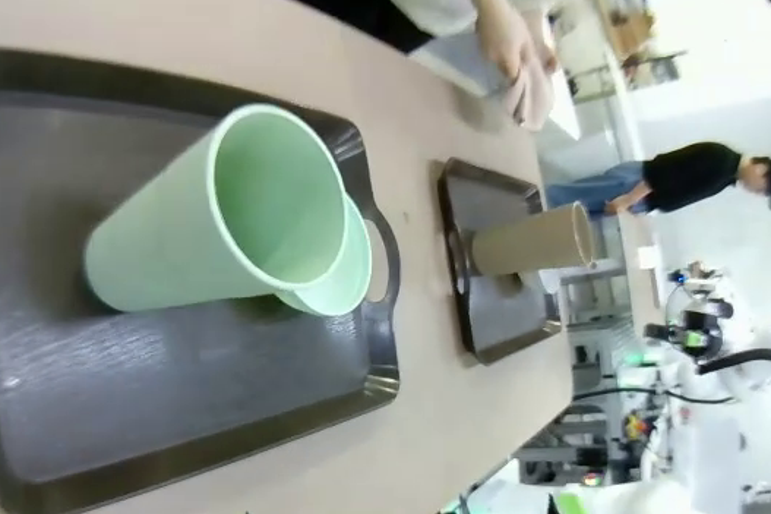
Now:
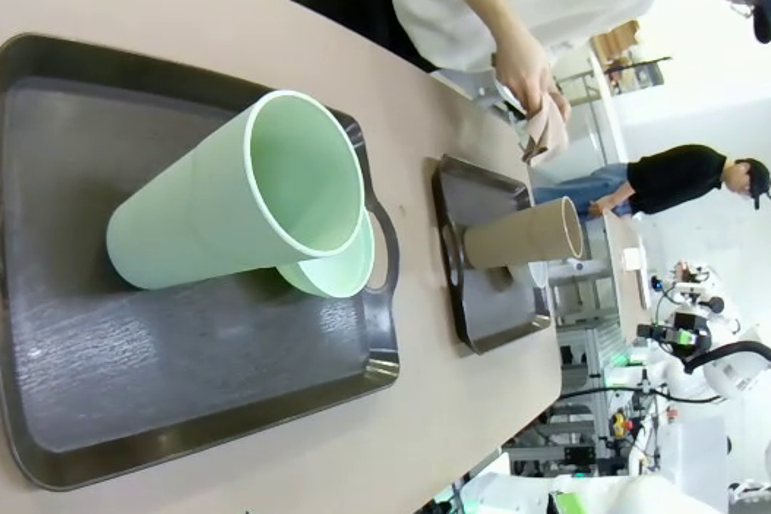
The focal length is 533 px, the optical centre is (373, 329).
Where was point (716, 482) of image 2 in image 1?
[728, 486]
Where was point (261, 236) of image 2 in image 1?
[230, 270]
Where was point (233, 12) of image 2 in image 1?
[224, 14]
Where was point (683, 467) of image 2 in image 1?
[696, 470]
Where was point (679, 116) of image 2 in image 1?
[695, 112]
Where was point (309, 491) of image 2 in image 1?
[303, 513]
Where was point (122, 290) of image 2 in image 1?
[103, 313]
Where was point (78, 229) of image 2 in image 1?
[55, 251]
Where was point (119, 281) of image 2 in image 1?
[99, 304]
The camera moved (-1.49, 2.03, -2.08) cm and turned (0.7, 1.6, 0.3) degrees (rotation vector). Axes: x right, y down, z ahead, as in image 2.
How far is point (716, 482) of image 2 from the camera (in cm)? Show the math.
In image 1: (728, 486)
Lens distortion: too large to triangulate
Depth by eye ≈ 217.2 cm
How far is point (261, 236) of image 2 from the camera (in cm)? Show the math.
In image 1: (230, 270)
Lens distortion: small
With the camera's turn undone = (230, 270) rotated by (-0.7, -1.6, -0.3) degrees = (214, 277)
Disparity in x = 214 - 261 = -47 px
Pixels from centre = 214 - 373 = -159 px
Depth = (focal length * move right - pixels from centre * move ahead) / disparity = (533 * (-1.49) - (-159) * (-2.08)) / (-47) = (-794.17 - 330.72) / (-47) = -1124.89 / (-47) = 23.9 cm
